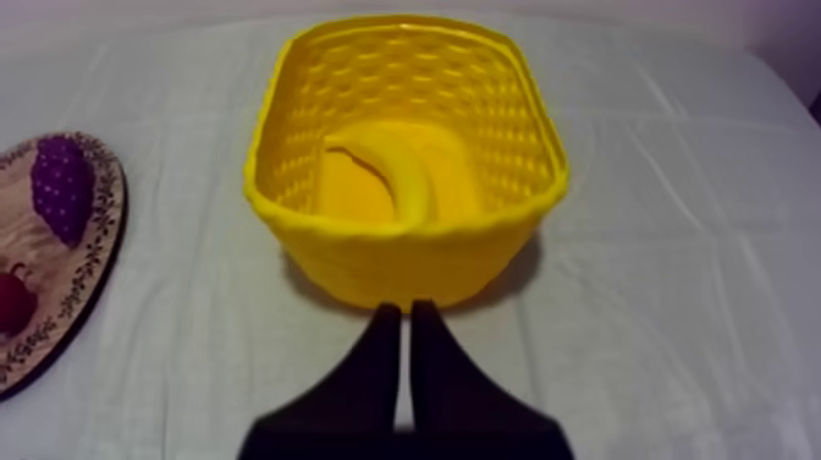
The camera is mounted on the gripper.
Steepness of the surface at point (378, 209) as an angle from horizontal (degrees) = 4
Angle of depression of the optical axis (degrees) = 53
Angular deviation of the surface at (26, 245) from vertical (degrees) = 88
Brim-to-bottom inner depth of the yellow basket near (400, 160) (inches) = 4.1
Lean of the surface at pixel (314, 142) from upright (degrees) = 18
